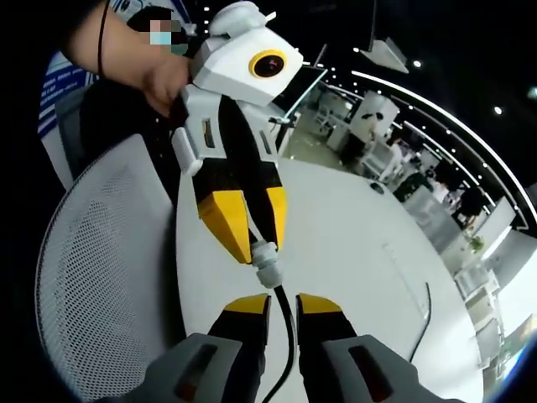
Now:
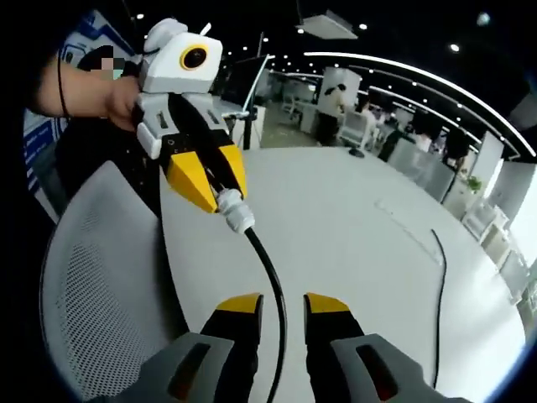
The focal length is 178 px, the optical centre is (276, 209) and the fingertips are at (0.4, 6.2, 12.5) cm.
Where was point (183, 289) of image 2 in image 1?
[186, 290]
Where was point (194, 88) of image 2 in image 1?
[254, 99]
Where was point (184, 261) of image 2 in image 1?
[192, 261]
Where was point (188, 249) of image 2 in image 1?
[199, 250]
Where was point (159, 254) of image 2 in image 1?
[166, 245]
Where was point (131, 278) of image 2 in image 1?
[135, 268]
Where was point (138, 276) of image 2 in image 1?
[142, 267]
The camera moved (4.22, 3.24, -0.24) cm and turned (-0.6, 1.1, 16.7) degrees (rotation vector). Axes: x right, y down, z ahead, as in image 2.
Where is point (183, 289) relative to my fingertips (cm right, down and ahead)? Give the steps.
Same point in image 1: (186, 290)
Lens distortion: too large to triangulate
Depth by eye: about 21.8 cm
Right of the camera: about -13.8 cm
Down from the camera: about 11.9 cm
From the fingertips = (right, down, depth) - fingertips = (-13.8, 11.9, 21.8) - (0.4, 6.2, 12.5) = (-14.2, 5.7, 9.3) cm
Between the fingers? no
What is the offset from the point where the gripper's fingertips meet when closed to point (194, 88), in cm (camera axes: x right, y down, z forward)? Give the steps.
Same point in image 1: (254, 99)
Lens distortion: too large to triangulate
Depth by eye: about 13.5 cm
Right of the camera: about -8.3 cm
Down from the camera: about -12.2 cm
From the fingertips = (right, down, depth) - fingertips = (-8.3, -12.2, 13.5) - (0.4, 6.2, 12.5) = (-8.7, -18.4, 1.0) cm
Between the fingers? no
